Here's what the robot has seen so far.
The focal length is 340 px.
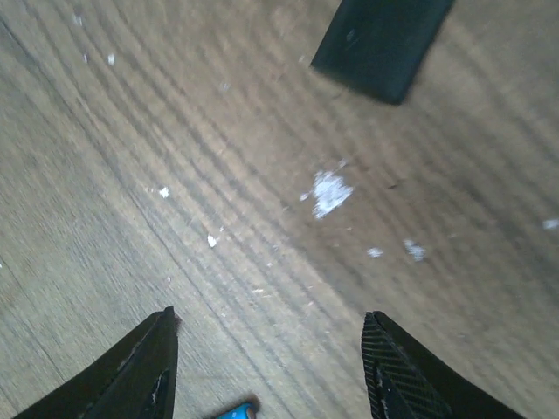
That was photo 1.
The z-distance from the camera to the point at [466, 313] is 5.6 inches.
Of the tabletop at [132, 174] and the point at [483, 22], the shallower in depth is the point at [483, 22].
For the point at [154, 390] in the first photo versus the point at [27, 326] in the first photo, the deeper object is the point at [27, 326] in the first photo.
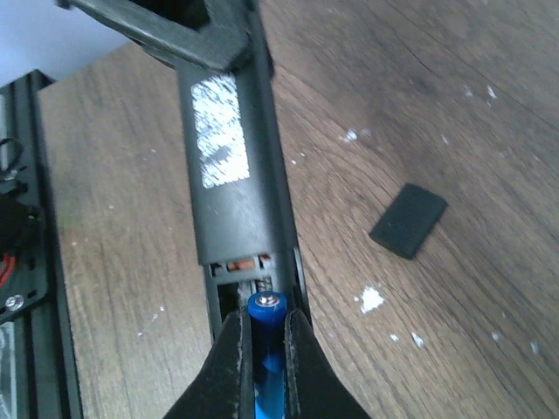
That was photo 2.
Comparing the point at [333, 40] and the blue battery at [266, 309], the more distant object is the point at [333, 40].
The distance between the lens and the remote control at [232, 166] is 4.7 inches.
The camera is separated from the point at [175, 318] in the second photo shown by 11.9 inches.
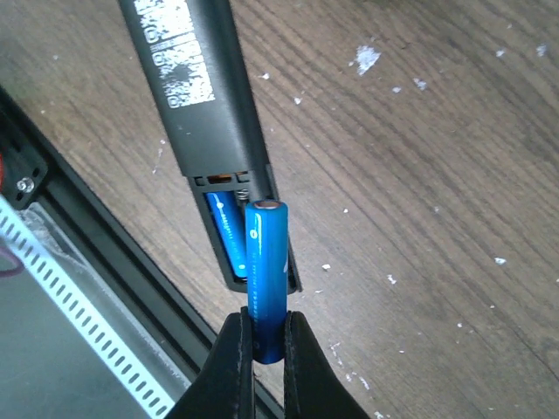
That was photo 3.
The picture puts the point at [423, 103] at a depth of 9.7 inches.
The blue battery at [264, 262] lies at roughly 3.2 inches from the camera.
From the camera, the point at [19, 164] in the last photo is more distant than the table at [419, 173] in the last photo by 3.5 inches.
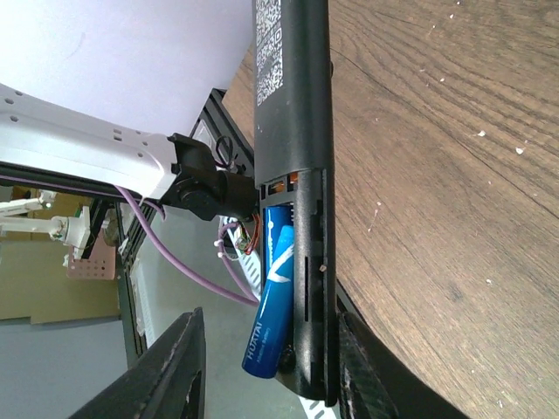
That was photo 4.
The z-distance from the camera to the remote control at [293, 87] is 3.9 inches.
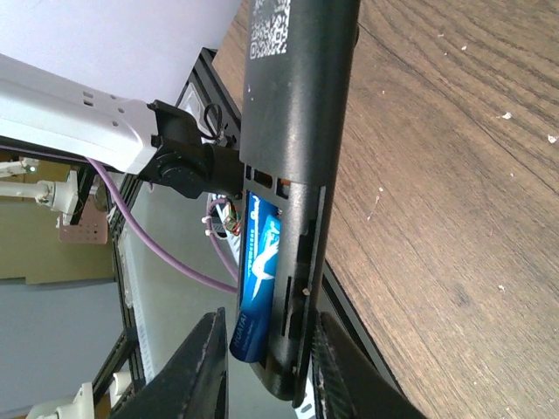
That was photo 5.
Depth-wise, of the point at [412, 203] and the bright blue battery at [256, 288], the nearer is the bright blue battery at [256, 288].
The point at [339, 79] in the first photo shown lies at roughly 5.5 inches from the camera.
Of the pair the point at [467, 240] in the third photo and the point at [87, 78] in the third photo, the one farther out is the point at [87, 78] in the third photo.
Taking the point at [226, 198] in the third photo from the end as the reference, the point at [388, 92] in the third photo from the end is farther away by 4.5 inches.
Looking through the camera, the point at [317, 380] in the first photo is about 6.2 inches away.
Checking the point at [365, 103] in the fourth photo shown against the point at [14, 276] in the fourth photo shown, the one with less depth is the point at [365, 103] in the fourth photo shown.
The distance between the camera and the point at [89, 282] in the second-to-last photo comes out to 137.1 inches.
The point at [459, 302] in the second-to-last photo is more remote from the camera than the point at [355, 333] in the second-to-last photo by 7.8 inches.
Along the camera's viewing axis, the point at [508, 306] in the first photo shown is 5.5 inches out.
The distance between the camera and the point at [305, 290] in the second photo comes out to 4.5 inches.
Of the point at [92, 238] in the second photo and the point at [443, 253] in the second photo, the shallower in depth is the point at [443, 253] in the second photo.
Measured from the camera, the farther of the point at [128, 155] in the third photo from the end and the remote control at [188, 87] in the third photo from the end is the point at [128, 155] in the third photo from the end.
